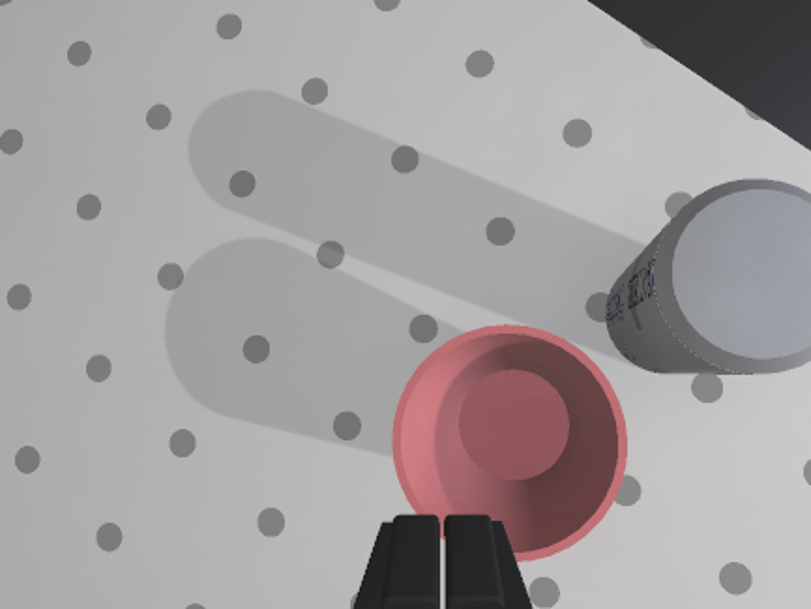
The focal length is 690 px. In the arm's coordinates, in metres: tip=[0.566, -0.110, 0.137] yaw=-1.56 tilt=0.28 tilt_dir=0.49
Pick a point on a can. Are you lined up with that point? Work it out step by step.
Can: pixel (738, 283)
Spot straight below the gripper: (495, 444)
Error right in the picture ~ 0.072 m
Error up in the picture ~ 0.055 m
Picture right, in the arm's axes = (cos(yaw), sin(yaw)) = (cos(-1.56), sin(-1.56)) = (0.011, -1.000)
Picture up, in the arm's axes = (-sin(yaw), cos(yaw)) = (1.000, 0.011)
Move = error right * picture right + error up * picture up = 0.072 * (0.011, -1.000) + 0.055 * (1.000, 0.011) = (0.056, -0.071) m
New position = tip + move = (0.566, -0.110) + (0.056, -0.071) = (0.622, -0.181) m
Distance to move = sqrt(0.056**2 + (-0.071)**2) = 0.090 m
Lined up (within 0.02 m)? 0.090 >= 0.02, so no
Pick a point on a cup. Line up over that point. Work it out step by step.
Cup: pixel (512, 437)
Spot straight below the gripper: (495, 444)
Error right in the picture ~ 0.008 m
Error up in the picture ~ 0.003 m
Picture right, in the arm's axes = (cos(yaw), sin(yaw)) = (cos(-1.56), sin(-1.56)) = (0.011, -1.000)
Picture up, in the arm's axes = (-sin(yaw), cos(yaw)) = (1.000, 0.011)
Move = error right * picture right + error up * picture up = 0.008 * (0.011, -1.000) + 0.003 * (1.000, 0.011) = (0.003, -0.008) m
New position = tip + move = (0.566, -0.110) + (0.003, -0.008) = (0.569, -0.118) m
Distance to move = sqrt(0.003**2 + (-0.008)**2) = 0.009 m
Already lined up (within 0.02 m)? 0.009 < 0.02, so yes
